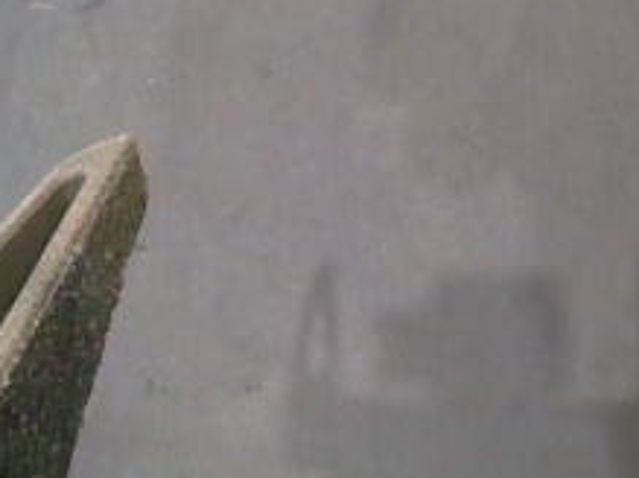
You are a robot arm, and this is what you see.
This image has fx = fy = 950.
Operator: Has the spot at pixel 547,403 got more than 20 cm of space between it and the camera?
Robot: yep
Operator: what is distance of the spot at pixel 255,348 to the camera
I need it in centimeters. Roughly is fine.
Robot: approximately 32 cm
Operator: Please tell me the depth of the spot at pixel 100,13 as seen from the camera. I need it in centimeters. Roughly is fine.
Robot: approximately 32 cm
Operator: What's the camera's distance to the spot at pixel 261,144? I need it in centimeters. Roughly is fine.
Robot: approximately 32 cm
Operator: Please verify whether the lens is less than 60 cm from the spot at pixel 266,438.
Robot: yep
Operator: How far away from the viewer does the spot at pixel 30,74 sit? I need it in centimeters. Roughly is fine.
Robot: approximately 33 cm
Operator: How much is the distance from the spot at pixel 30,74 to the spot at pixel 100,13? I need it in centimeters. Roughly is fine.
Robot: approximately 3 cm
